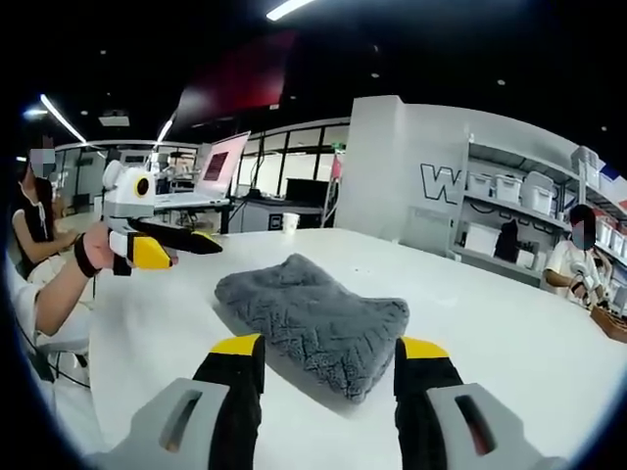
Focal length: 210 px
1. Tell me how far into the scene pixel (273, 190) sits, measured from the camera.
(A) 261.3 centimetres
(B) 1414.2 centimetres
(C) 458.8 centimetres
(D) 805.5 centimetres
(C)
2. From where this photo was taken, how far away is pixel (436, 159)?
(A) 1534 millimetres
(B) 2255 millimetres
(B)
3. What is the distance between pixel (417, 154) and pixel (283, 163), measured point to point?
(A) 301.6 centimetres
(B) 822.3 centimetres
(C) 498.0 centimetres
(A)
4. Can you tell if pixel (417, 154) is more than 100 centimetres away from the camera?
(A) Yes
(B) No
(A)
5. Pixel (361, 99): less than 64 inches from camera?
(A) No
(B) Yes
(A)
